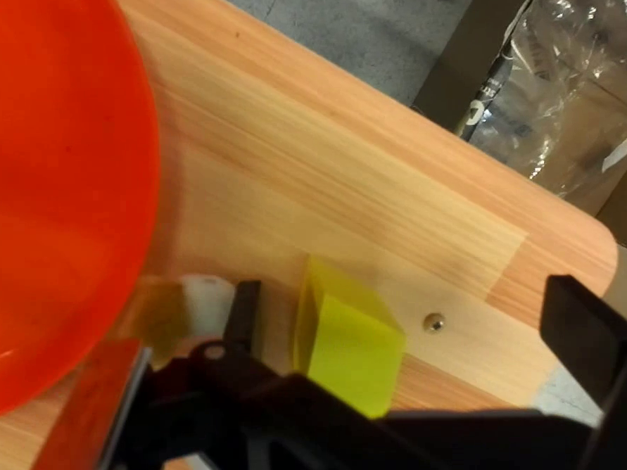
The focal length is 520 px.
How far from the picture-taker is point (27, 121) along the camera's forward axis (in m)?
0.164

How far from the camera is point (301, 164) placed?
0.597ft

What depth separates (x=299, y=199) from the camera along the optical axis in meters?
0.184

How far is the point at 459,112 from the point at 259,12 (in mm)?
433

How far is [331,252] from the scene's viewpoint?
0.620 feet

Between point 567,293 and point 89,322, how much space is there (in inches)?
5.88

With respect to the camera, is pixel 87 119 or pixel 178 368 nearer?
pixel 178 368

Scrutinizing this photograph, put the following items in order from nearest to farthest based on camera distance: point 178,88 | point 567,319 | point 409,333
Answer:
1. point 567,319
2. point 178,88
3. point 409,333

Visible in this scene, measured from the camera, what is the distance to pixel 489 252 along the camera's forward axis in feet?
0.640

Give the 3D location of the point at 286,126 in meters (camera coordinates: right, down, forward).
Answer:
(-0.010, -0.038, 0.179)

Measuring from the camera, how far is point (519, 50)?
744 mm

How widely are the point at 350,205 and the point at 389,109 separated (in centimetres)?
3.6

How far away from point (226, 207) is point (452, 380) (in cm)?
11.2

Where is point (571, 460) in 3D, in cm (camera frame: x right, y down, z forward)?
(4.3, 3.7, 8.5)

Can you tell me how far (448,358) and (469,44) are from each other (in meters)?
0.455

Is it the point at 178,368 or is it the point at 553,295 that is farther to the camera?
the point at 553,295

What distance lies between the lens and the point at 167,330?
0.167 meters

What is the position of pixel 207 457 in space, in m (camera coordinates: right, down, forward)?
(-0.023, 0.049, 0.114)

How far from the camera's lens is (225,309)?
0.168 meters

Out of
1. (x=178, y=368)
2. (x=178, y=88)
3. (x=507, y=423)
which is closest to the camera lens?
(x=507, y=423)

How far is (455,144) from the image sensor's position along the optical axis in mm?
187

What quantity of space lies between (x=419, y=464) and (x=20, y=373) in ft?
0.505
